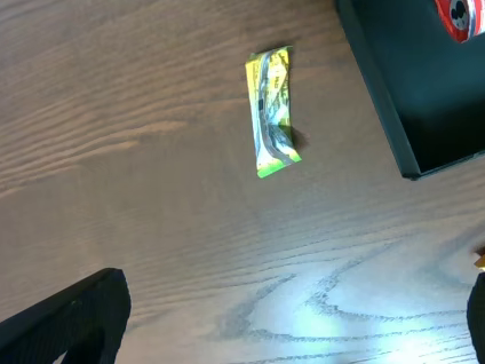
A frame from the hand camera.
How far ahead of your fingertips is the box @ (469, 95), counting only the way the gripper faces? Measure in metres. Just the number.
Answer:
0.266
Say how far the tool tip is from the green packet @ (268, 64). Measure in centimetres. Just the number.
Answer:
28.2
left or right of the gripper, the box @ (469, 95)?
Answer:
right
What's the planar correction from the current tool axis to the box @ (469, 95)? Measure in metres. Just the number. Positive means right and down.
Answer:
(0.163, 0.027)
